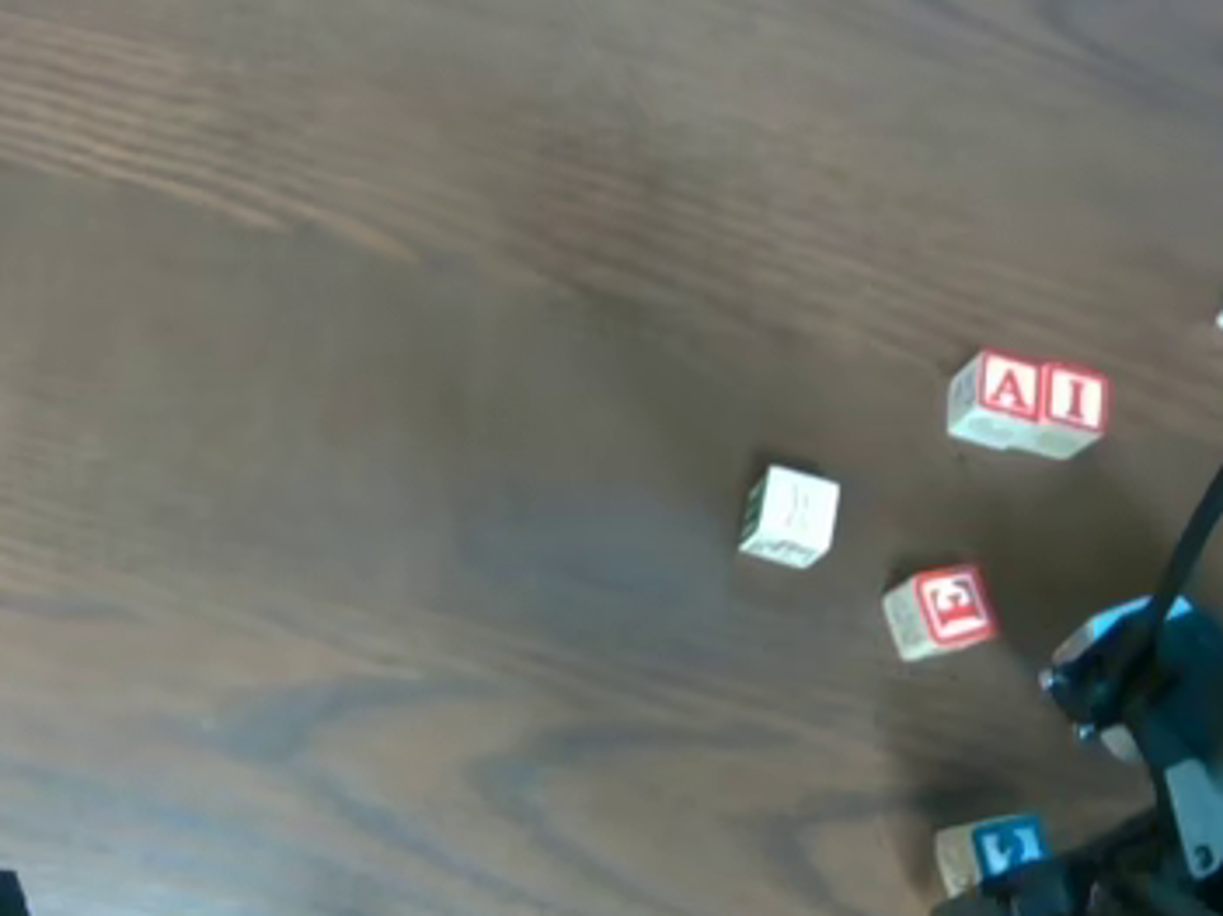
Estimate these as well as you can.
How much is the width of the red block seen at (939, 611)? Roughly 3.8 cm.
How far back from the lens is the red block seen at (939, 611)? Roughly 45.4 cm.
